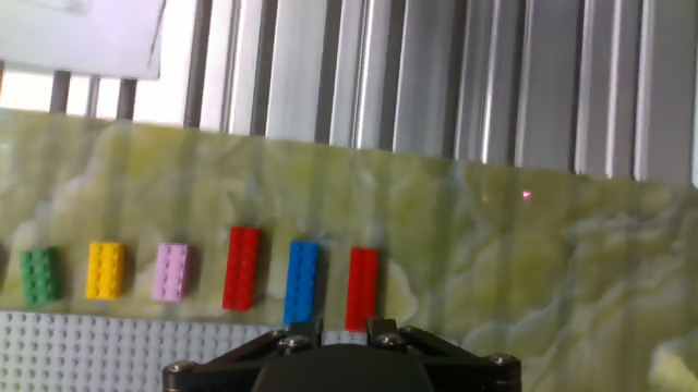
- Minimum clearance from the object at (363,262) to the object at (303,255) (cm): 1.9
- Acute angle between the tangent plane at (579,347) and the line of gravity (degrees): 90
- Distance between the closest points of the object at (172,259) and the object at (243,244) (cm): 2.2
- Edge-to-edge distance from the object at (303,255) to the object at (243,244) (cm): 1.8
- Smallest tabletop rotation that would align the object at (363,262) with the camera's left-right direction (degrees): 86
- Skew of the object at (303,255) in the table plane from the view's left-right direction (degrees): 85
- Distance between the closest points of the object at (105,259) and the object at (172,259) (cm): 1.8
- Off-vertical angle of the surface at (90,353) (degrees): 90
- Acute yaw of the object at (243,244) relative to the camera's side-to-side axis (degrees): 84
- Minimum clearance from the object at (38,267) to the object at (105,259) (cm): 1.8
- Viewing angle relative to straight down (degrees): 4
